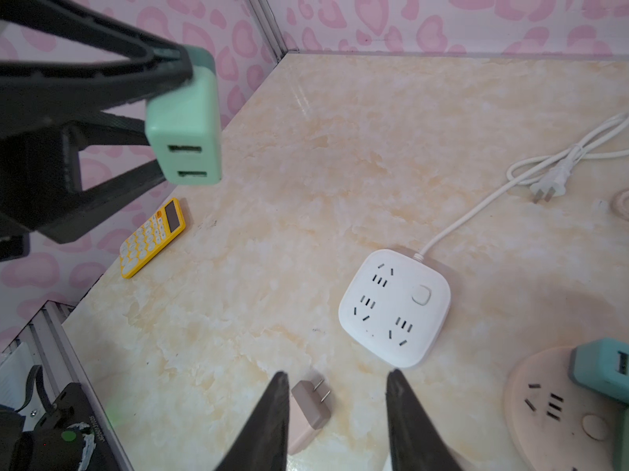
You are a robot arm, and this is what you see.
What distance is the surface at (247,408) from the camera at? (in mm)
About 304 millimetres.
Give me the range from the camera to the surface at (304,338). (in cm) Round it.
31 centimetres or so.
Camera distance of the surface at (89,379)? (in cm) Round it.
Approximately 42 centimetres.
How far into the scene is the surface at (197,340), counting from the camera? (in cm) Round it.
Somewhere near 37 centimetres.
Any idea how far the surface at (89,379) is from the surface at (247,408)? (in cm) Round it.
Somewhere around 28 centimetres.
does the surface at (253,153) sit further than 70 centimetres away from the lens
no
